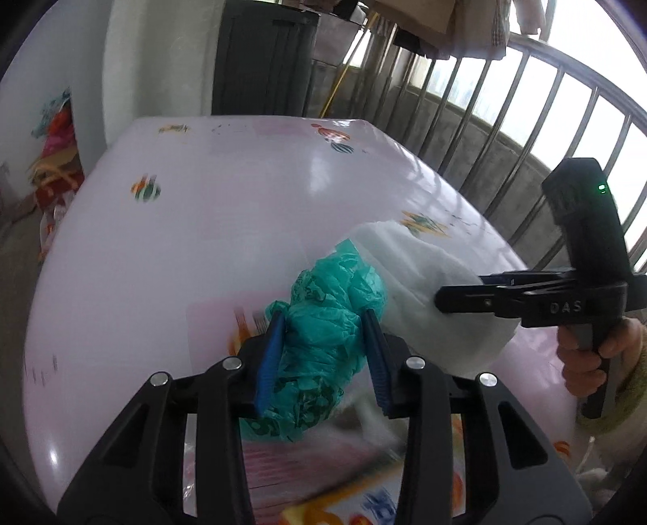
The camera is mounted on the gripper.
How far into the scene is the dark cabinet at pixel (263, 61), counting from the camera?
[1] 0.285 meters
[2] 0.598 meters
2

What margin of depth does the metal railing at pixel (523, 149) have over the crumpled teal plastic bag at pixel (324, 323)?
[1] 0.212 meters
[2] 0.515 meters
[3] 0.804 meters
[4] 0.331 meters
2

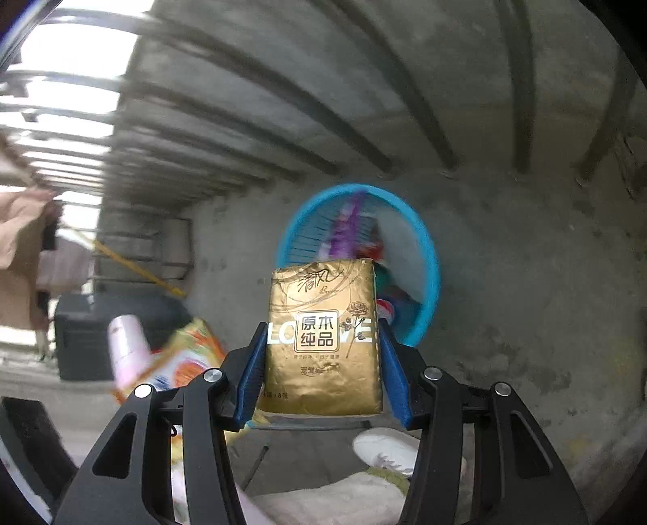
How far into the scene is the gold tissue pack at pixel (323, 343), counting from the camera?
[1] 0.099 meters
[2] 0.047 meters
1

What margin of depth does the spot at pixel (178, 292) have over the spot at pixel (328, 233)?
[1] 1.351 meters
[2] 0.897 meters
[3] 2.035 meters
2

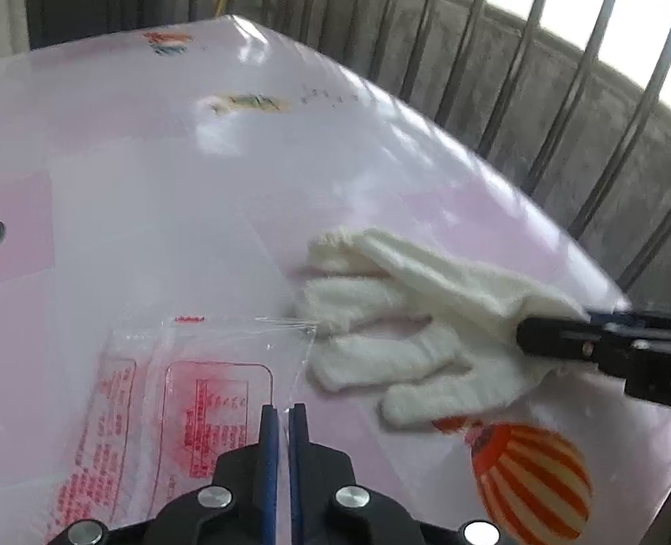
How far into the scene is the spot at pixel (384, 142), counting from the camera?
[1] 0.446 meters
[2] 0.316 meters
2

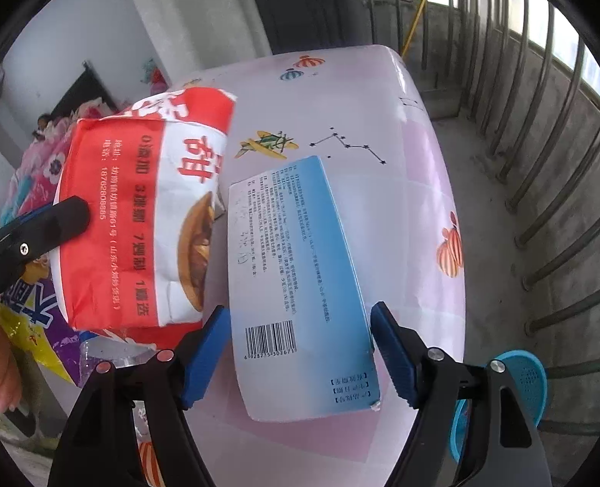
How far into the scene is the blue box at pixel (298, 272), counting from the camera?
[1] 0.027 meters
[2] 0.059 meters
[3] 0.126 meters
3

